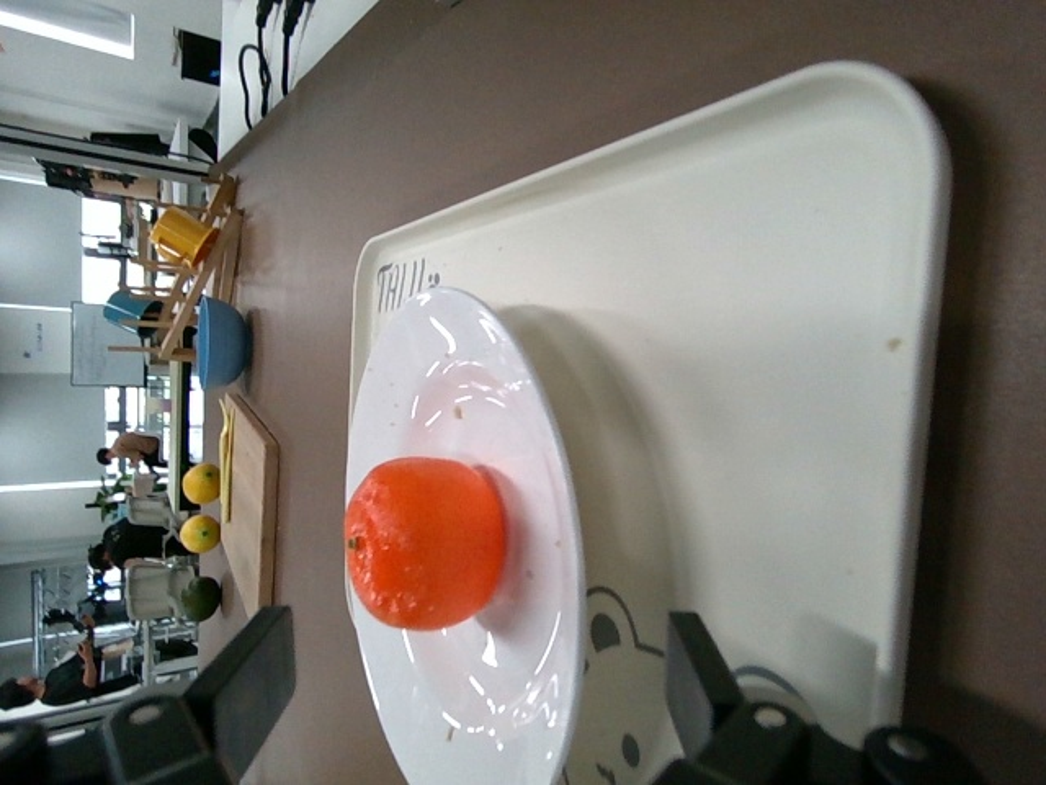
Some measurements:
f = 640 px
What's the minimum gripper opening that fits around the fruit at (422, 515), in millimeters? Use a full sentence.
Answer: The real width of the fruit at (422, 515) is roughly 65 millimeters.
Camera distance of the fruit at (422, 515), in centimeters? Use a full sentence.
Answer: From the lens, the fruit at (422, 515) is about 24.8 centimeters away.
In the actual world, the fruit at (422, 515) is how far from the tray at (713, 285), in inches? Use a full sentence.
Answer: Measured point to point, the fruit at (422, 515) and the tray at (713, 285) are 5.5 inches apart.
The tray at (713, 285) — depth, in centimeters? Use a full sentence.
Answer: The camera is separated from the tray at (713, 285) by 18.8 centimeters.
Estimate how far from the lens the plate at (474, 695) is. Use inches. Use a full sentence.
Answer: The depth of the plate at (474, 695) is 11.3 inches.
